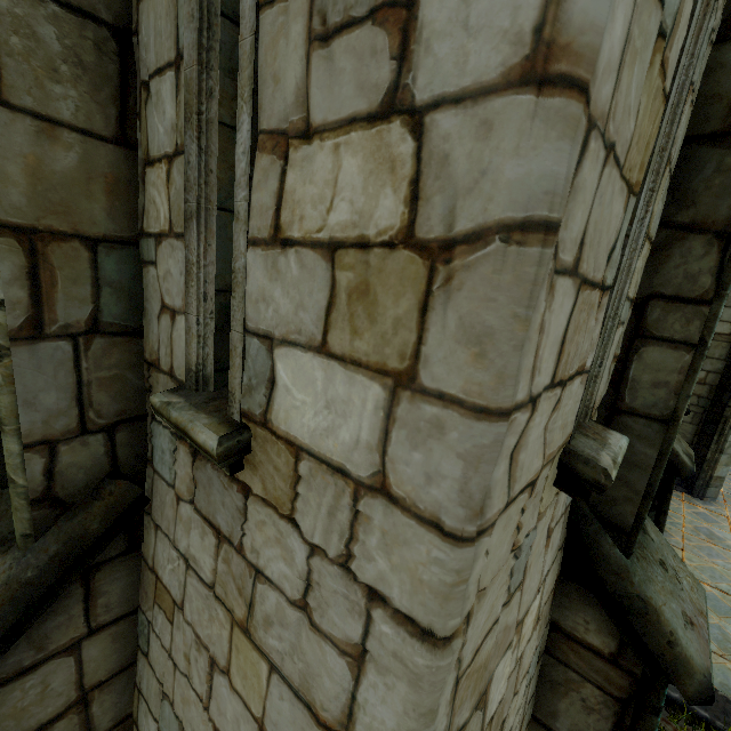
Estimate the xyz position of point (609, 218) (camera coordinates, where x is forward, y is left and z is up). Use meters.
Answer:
(0.88, -0.59, 0.35)

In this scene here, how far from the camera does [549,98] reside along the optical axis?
1.73ft

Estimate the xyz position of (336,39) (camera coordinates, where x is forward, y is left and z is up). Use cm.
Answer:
(75, 6, 67)

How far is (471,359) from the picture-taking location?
0.64m

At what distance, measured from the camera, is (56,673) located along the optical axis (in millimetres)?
1722

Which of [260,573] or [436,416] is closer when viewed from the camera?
[436,416]

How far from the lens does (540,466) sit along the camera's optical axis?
0.98 m

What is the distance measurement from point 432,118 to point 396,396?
514mm

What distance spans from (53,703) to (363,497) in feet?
7.12

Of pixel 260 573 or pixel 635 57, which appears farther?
pixel 260 573

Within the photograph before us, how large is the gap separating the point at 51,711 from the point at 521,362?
267 centimetres

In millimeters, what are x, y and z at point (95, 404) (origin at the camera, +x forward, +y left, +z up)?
(1565, 1157, -169)

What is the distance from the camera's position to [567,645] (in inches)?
84.3

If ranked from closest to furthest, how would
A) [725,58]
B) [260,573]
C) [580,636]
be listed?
[260,573], [725,58], [580,636]

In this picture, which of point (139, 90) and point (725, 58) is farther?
point (725, 58)

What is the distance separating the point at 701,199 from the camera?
158 cm

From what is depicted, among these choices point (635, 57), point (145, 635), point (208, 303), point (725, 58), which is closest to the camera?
point (635, 57)

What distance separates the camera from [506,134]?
0.56 meters

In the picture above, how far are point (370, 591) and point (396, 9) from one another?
1.22m

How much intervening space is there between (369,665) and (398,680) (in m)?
0.09

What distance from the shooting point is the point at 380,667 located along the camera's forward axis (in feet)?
2.91

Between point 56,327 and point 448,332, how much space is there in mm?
1531

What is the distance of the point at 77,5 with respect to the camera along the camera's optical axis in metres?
1.24
